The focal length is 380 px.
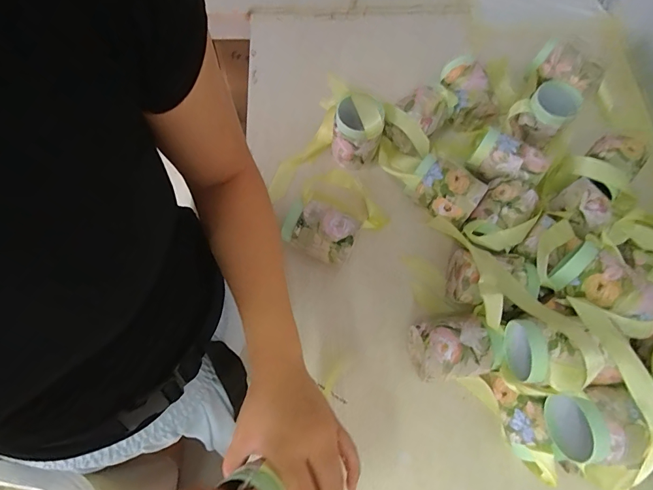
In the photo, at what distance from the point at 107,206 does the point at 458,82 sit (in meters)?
0.536

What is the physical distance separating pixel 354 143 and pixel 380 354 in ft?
0.973

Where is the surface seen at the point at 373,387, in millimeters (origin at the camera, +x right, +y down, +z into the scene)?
(61, 187, 492)

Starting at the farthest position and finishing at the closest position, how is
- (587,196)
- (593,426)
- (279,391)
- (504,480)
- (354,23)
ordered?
(354,23)
(587,196)
(504,480)
(593,426)
(279,391)

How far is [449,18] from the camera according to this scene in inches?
28.32

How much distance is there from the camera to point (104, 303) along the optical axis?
31.6cm

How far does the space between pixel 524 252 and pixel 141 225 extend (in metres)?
0.470

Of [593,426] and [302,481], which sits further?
[593,426]

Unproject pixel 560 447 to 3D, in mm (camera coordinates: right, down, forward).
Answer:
(253, 219, 411)

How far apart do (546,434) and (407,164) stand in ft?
1.302

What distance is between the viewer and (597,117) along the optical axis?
24.05 inches

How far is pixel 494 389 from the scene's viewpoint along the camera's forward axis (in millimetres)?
466

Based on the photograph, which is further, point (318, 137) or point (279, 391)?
point (318, 137)

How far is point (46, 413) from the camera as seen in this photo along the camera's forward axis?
28.1 centimetres

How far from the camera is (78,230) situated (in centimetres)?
30.7

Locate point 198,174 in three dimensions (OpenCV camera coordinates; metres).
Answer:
(-0.102, -0.056, 0.297)

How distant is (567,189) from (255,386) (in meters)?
0.496

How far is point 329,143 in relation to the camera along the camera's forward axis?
1.975ft

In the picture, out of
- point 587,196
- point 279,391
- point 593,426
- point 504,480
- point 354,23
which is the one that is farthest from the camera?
point 354,23

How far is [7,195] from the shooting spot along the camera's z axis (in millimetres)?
286

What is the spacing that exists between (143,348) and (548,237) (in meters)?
0.478

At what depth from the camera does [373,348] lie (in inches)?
20.12

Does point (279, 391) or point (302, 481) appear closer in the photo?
point (302, 481)
